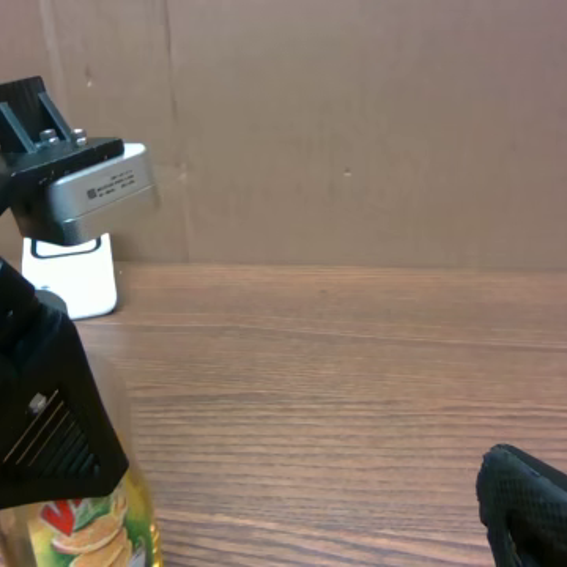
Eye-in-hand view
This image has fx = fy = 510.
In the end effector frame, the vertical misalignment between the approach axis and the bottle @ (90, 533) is 9.6 cm down.
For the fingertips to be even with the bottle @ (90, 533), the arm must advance 6.4 cm.
